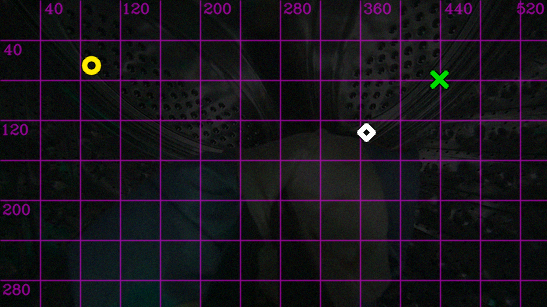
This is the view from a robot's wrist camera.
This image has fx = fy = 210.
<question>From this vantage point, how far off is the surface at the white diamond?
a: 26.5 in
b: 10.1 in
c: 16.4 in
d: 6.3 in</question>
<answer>b</answer>
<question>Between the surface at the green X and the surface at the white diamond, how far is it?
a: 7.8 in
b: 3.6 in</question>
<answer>b</answer>
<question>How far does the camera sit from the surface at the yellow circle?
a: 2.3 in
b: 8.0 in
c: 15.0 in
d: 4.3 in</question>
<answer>b</answer>
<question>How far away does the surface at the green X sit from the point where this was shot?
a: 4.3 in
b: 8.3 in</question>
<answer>b</answer>
